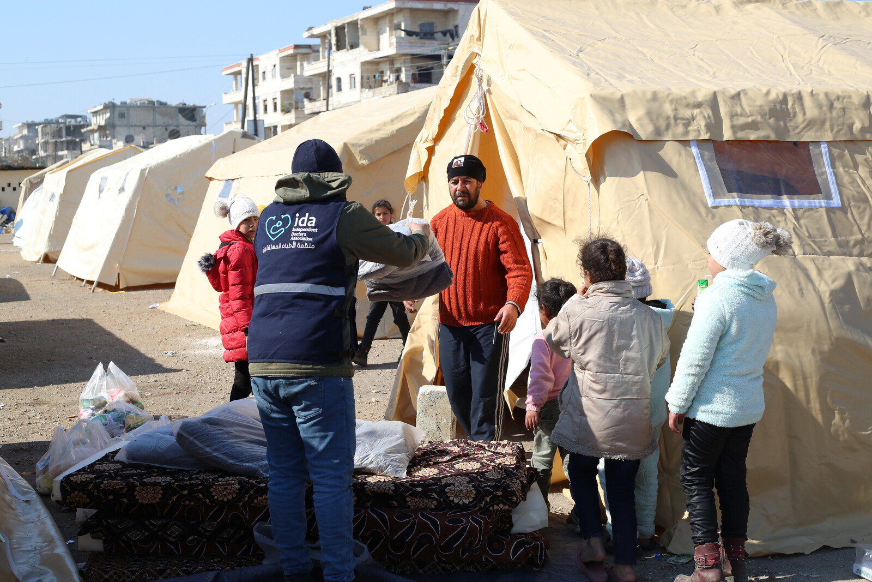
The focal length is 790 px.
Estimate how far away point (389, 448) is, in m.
3.988
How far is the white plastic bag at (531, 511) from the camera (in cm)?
375.6
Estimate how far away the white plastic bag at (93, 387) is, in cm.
535.5
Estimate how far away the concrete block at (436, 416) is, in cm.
518.0
